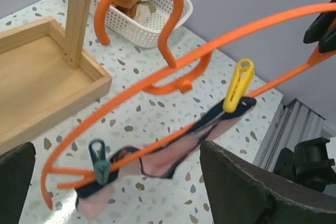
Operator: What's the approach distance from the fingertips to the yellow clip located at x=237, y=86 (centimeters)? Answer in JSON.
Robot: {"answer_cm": 11.8}
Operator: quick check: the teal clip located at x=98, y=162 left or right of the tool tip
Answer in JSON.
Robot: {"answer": "left"}
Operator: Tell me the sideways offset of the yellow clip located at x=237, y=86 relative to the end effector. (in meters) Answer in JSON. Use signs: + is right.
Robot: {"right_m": 0.115}
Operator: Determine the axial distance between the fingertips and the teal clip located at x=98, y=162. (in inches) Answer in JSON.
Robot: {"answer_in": 2.6}
